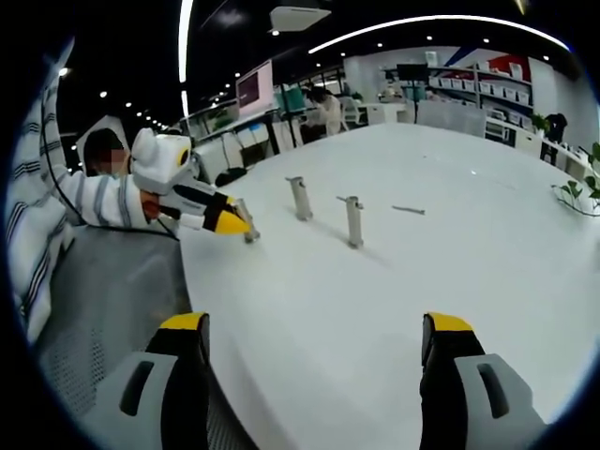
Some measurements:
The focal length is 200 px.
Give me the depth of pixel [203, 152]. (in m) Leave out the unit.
1.824
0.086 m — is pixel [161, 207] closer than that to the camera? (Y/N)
N
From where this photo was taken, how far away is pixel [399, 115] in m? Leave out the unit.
3.092
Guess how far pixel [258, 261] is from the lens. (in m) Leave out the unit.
0.249
